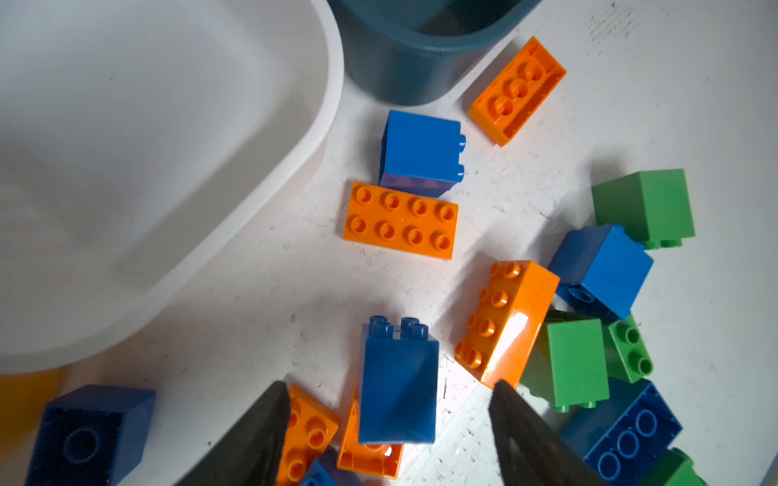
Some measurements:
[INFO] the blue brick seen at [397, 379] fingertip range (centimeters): 2.0
